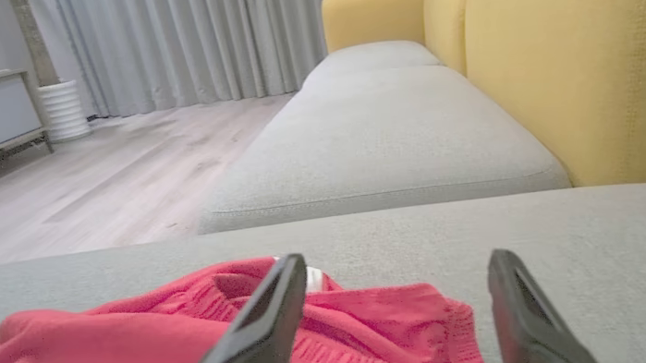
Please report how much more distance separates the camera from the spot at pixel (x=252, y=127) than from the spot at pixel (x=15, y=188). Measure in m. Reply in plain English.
Measured from the camera, the spot at pixel (x=252, y=127) sits behind the spot at pixel (x=15, y=188) by 0.40 m.
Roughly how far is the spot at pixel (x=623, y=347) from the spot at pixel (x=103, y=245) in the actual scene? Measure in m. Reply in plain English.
The real-world distance between the spot at pixel (x=623, y=347) and the spot at pixel (x=103, y=245) is approximately 1.54 m.
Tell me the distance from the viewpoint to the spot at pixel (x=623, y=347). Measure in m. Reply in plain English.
Seen from the camera, the spot at pixel (x=623, y=347) lies at a depth of 0.23 m.
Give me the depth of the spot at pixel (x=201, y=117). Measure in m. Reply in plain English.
The distance from the camera to the spot at pixel (x=201, y=117) is 3.30 m.
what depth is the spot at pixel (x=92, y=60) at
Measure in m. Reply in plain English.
The camera is separated from the spot at pixel (x=92, y=60) by 3.87 m.
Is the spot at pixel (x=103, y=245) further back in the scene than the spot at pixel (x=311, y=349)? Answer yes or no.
yes
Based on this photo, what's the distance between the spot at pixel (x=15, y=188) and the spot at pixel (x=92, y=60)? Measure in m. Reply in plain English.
The Euclidean distance from the spot at pixel (x=15, y=188) to the spot at pixel (x=92, y=60) measures 1.81 m.
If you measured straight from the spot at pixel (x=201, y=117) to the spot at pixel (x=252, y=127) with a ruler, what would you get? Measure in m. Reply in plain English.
The distance from the spot at pixel (x=201, y=117) to the spot at pixel (x=252, y=127) is 0.68 m.
